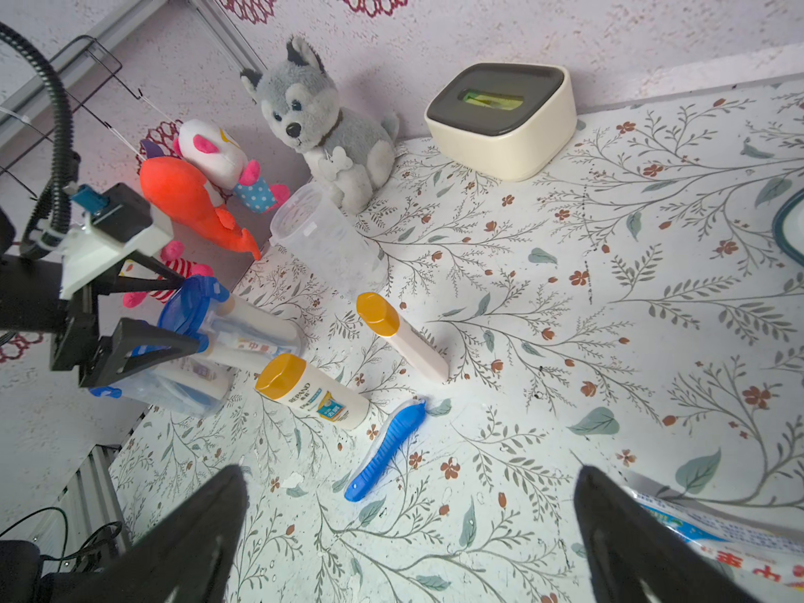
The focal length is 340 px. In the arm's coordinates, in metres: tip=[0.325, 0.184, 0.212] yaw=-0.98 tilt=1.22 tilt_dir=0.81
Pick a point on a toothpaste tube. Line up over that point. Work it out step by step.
Toothpaste tube: pixel (747, 559)
Where the gripper would land: (557, 553)
Error right in the image ≈ 0.099 m
Error up in the image ≈ -0.005 m
Image right, in the arm's axes = (cos(yaw), sin(yaw)) = (cos(-0.98), sin(-0.98)) = (0.557, -0.830)
Image up, in the arm's axes = (-sin(yaw), cos(yaw)) = (0.830, 0.557)
Move = error right * image right + error up * image up = 0.099 * (0.557, -0.830) + (-0.005) * (0.830, 0.557) = (0.051, -0.085) m
Target = tip + move = (0.325, 0.184) + (0.051, -0.085) = (0.376, 0.099) m
Distance to move = sqrt(0.051^2 + (-0.085)^2) = 0.099 m
Lined up to begin with (within 0.02 m)? 0.099 >= 0.02, so no
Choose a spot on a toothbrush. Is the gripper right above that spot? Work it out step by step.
Toothbrush: pixel (386, 448)
Where the gripper would land: (557, 553)
Error right in the image ≈ -0.133 m
Error up in the image ≈ 0.078 m
Image right, in the arm's axes = (cos(yaw), sin(yaw)) = (cos(-0.98), sin(-0.98)) = (0.557, -0.830)
Image up, in the arm's axes = (-sin(yaw), cos(yaw)) = (0.830, 0.557)
Move = error right * image right + error up * image up = -0.133 * (0.557, -0.830) + 0.078 * (0.830, 0.557) = (-0.009, 0.154) m
Target = tip + move = (0.325, 0.184) + (-0.009, 0.154) = (0.316, 0.338) m
Distance to move = sqrt((-0.009)^2 + 0.154^2) = 0.154 m
Lined up (within 0.02 m)? 0.154 >= 0.02, so no
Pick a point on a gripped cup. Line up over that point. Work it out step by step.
Gripped cup: pixel (187, 312)
Where the gripper would land: (557, 553)
Error right in the image ≈ -0.293 m
Error up in the image ≈ 0.188 m
Image right, in the arm's axes = (cos(yaw), sin(yaw)) = (cos(-0.98), sin(-0.98)) = (0.557, -0.830)
Image up, in the arm's axes = (-sin(yaw), cos(yaw)) = (0.830, 0.557)
Move = error right * image right + error up * image up = -0.293 * (0.557, -0.830) + 0.188 * (0.830, 0.557) = (-0.007, 0.348) m
Target = tip + move = (0.325, 0.184) + (-0.007, 0.348) = (0.318, 0.532) m
Distance to move = sqrt((-0.007)^2 + 0.348^2) = 0.348 m
Lined up to begin with (within 0.02 m)? 0.348 >= 0.02, so no
